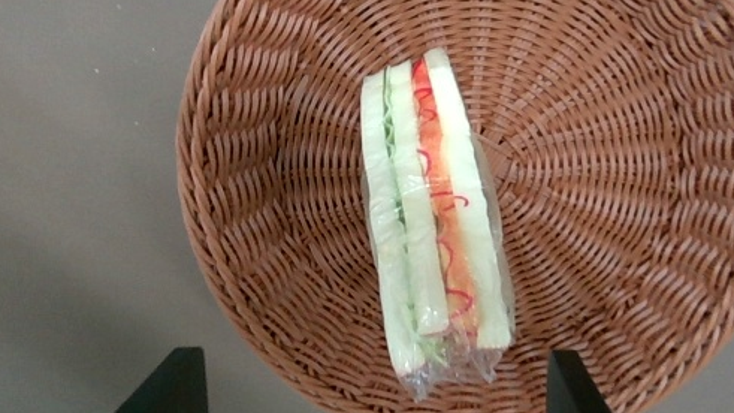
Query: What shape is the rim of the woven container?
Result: Its rim is rounded.
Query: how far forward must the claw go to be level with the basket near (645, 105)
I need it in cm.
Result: 15.3
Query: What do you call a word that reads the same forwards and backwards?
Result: It's called a palindrome.
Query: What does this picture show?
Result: It shows a plastic-wrapped sandwich lying in a brown wicker basket on a grey surface, seen from above.
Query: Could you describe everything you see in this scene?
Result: A sandwich in clear plastic wrap lies in a brown woven basket, with white bread and green and orange-red filling layers showing. The basket rests on a plain grey surface. Two dark gripper tips poke in along the bottom edge of the picture.
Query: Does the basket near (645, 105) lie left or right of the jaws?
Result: right
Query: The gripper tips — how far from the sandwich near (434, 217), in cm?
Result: 8.2
